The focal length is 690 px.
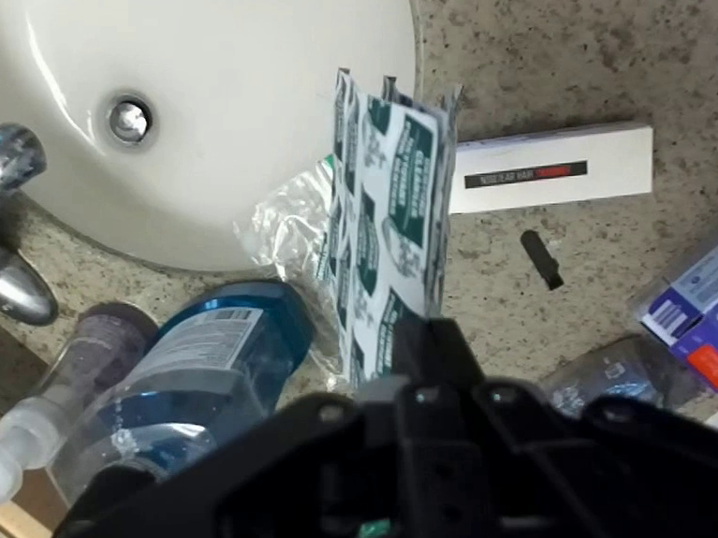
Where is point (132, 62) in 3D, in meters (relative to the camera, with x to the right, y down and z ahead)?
(-0.168, -0.153, 0.500)

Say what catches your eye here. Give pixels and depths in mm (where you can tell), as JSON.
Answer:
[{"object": "white carton", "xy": [550, 170], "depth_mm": 451}, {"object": "strip", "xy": [382, 223]}]

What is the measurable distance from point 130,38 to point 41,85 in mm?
84

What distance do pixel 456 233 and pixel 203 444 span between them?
25.3 cm

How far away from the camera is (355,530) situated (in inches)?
4.92

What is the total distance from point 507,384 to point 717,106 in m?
0.416

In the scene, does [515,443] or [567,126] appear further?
[567,126]

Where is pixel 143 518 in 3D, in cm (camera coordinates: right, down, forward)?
(-2.9, 3.4, 9.1)

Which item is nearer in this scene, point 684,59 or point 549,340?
point 684,59

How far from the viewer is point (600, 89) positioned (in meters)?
0.474

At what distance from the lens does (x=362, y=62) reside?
485 millimetres

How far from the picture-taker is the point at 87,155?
528mm

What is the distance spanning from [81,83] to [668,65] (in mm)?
411

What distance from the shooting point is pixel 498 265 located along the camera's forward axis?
1.686 ft

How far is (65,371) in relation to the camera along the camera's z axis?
46.0cm

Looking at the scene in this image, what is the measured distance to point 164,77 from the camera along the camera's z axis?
501 millimetres

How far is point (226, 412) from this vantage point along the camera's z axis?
35.1 centimetres

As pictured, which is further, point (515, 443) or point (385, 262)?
point (385, 262)
